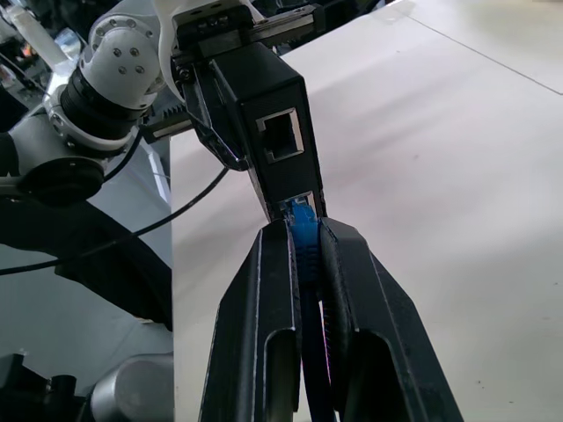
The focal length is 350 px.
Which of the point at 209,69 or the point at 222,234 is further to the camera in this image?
the point at 222,234

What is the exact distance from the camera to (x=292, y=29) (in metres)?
0.152

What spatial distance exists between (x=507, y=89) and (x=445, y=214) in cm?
15.1

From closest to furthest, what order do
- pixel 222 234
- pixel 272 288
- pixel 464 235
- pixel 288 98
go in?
pixel 272 288 < pixel 288 98 < pixel 464 235 < pixel 222 234

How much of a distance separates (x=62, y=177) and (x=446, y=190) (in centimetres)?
29.4

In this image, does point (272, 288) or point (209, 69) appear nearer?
point (272, 288)

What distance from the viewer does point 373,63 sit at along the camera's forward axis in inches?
17.14

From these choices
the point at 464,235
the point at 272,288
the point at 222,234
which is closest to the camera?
the point at 272,288

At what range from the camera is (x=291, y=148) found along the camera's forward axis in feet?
0.366

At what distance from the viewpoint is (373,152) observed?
32.7 cm

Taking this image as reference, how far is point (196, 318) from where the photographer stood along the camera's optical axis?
285 mm

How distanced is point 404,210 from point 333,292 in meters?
0.219

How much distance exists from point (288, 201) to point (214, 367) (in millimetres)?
69

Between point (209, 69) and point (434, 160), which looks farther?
point (434, 160)

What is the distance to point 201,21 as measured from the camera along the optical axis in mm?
145

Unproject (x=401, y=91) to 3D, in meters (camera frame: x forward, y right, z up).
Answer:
(0.371, 0.134, 0.129)

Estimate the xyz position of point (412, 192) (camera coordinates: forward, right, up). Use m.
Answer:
(0.278, 0.108, 0.015)

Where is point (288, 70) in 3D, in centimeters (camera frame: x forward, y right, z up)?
(10.8, 0.3, 4.4)

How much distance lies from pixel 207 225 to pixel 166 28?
0.719 ft

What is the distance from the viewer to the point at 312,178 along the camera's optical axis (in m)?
0.117

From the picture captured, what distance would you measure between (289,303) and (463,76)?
37.0cm

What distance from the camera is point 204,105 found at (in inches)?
5.09

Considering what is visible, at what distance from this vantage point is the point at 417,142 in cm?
31.2
